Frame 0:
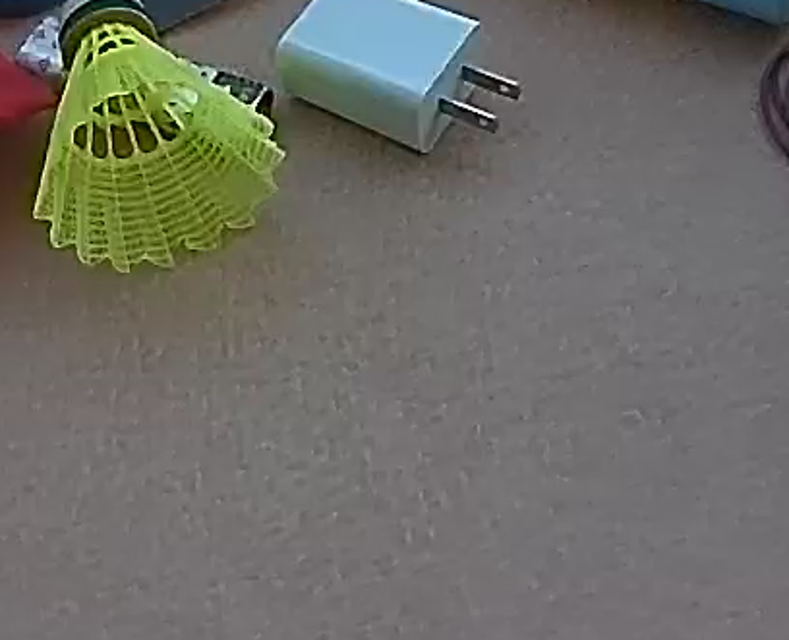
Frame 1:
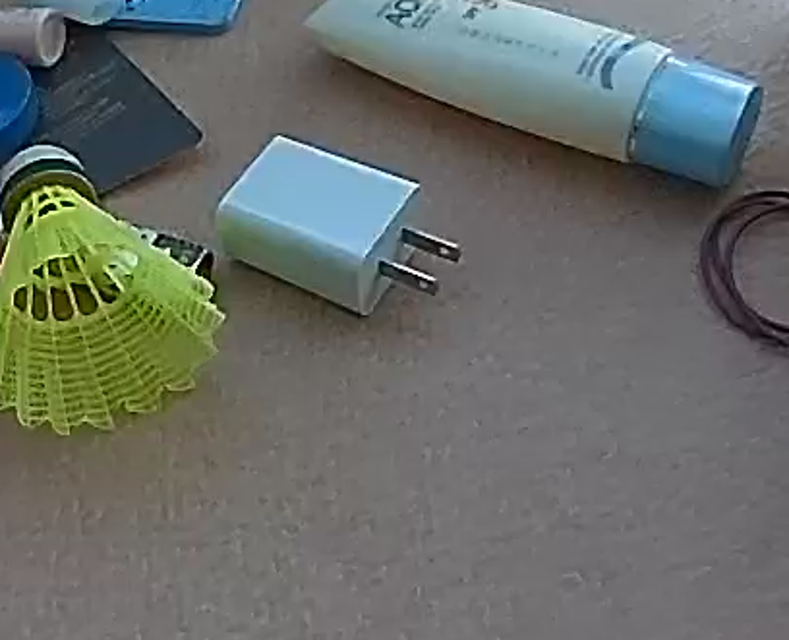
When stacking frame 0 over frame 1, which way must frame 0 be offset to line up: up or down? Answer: down
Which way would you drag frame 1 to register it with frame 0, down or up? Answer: up
